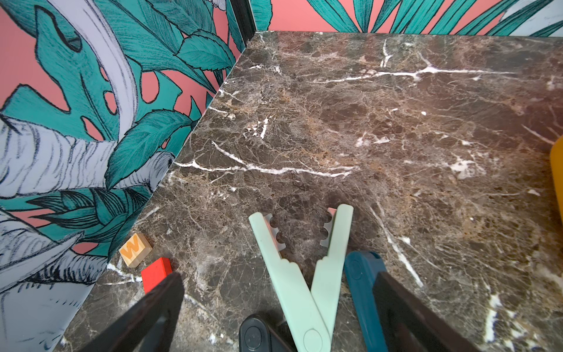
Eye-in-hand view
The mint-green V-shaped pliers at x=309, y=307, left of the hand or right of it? Right, no doubt.
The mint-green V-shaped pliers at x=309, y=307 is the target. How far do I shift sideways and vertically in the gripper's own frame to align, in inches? Move 1.2 in right and 4.0 in down.
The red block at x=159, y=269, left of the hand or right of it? Left, no doubt.
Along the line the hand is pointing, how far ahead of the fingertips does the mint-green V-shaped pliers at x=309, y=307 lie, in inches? Estimated 1.9 in.
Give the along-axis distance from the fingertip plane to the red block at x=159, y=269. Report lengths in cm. The red block at x=159, y=269: 10.2 cm.
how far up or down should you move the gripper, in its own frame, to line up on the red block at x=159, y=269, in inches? Go 4.8 in down.
